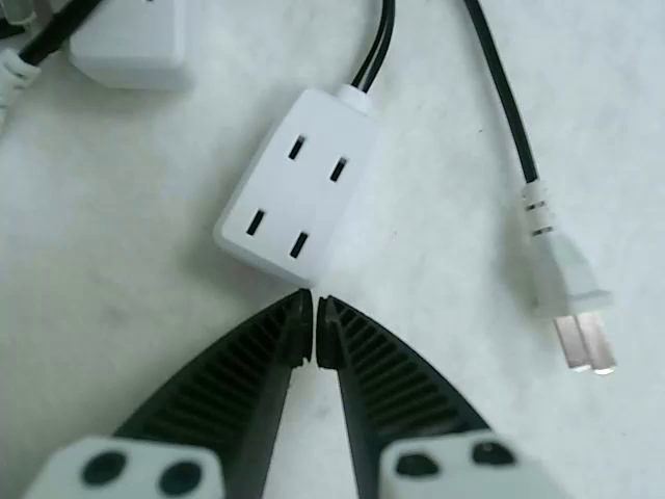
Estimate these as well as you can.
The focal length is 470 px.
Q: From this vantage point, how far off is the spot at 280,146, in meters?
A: 0.118 meters.
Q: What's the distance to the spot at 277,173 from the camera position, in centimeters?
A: 11.8 centimeters.
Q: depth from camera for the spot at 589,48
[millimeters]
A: 147 millimeters.
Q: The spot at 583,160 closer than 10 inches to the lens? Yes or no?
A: Yes.
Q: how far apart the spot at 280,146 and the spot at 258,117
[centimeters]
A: 2.9 centimeters.
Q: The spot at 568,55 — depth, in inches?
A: 5.8 inches.
